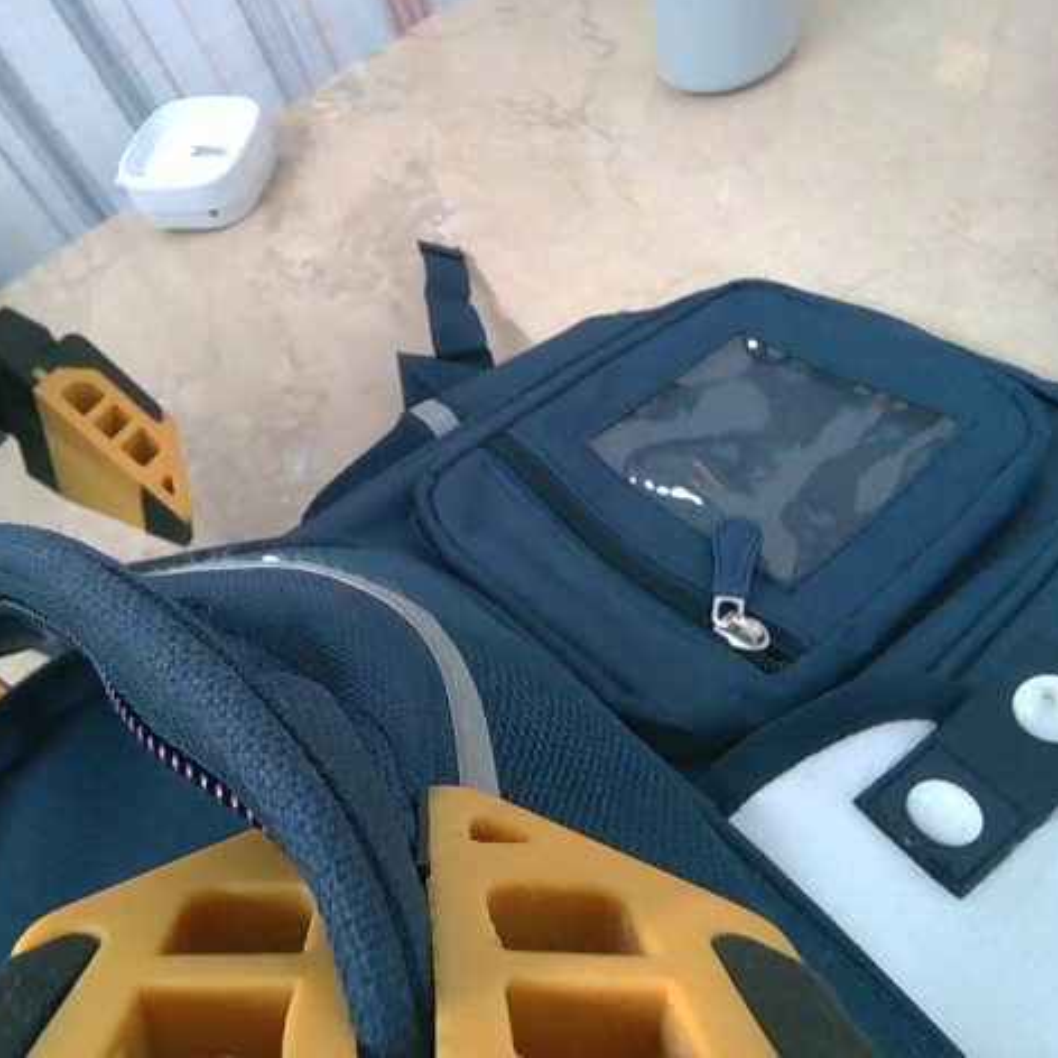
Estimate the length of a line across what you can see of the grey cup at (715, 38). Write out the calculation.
True size ≈ 7.3 cm
Opposite edges: (655, 38), (799, 38)
Size in pixels = 799 − 655 = 144 px
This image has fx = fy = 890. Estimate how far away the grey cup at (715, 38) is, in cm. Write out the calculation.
Depth = focal length × true size ÷ size in pixels = 890 × 7.3 ÷ 144 = 45.1 cm
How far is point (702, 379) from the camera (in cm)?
29.5
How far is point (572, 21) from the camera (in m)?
0.578
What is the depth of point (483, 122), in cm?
54.9
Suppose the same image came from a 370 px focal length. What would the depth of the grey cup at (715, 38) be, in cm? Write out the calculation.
Depth = focal length × true size ÷ size in pixels = 370 × 7.3 ÷ 144 = 18.8 cm
